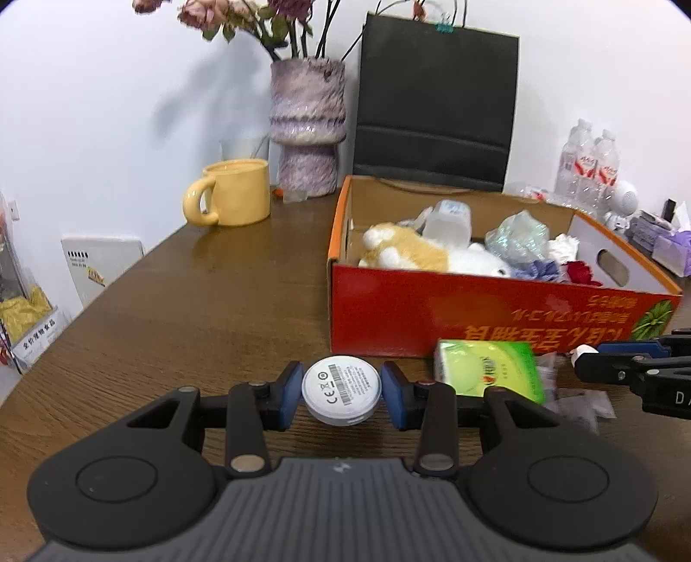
In this picture, how far from the camera is pixel (77, 333)?
A. 0.21 metres
B. 0.45 metres
A. 0.21 metres
In this picture, how far from the camera is pixel (321, 239)?
A. 0.18 metres
B. 0.39 metres
B. 0.39 metres
In this picture, how far from the camera is pixel (274, 94)?
A. 0.76 metres
B. 0.26 metres
C. 1.29 metres
D. 0.45 metres
D. 0.45 metres
